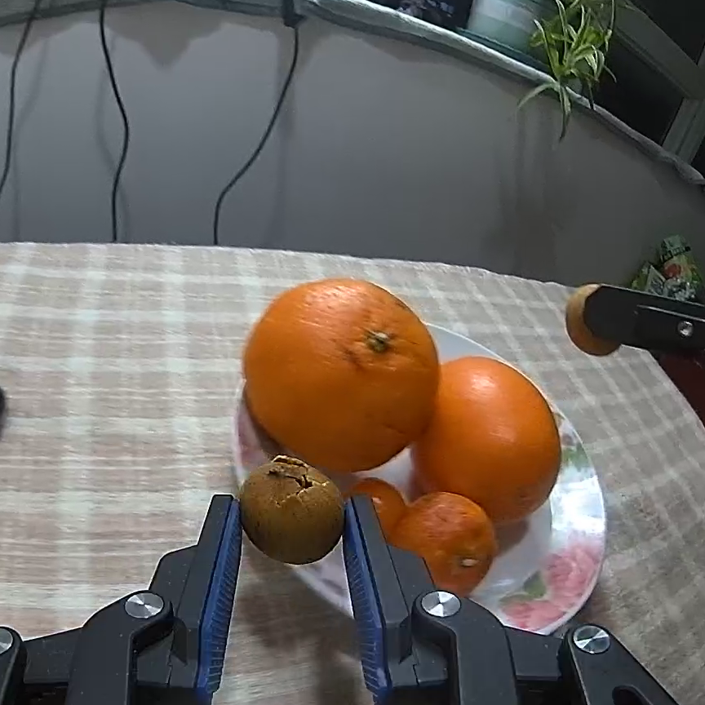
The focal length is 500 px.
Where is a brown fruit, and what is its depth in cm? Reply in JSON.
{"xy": [290, 503], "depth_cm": 11.3}
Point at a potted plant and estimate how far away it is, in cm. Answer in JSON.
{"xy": [544, 6], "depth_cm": 42.2}
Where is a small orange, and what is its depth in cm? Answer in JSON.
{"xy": [449, 529], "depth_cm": 16.0}
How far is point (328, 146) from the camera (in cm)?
48.8
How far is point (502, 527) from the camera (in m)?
0.214
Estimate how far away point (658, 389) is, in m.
0.377
